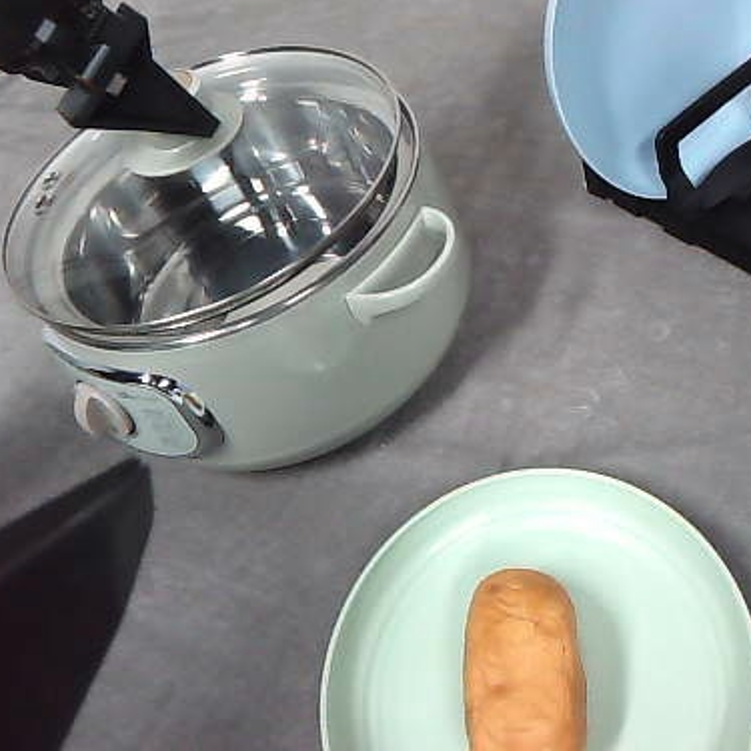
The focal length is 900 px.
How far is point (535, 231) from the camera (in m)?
0.64
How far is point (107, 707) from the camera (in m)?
0.47
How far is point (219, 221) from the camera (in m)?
0.62
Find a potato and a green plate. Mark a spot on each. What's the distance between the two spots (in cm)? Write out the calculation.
Potato: at (523, 669), depth ~ 38.2 cm
Green plate: at (665, 625), depth ~ 42.7 cm
Gap across the image ~ 6.9 cm
Depth gap = 42.7 - 38.2 = 4.5 cm
Distance = sqrt(gap across the image**2 + depth gap**2) = sqrt(6.9**2 + 4.5**2) = 8.2 cm
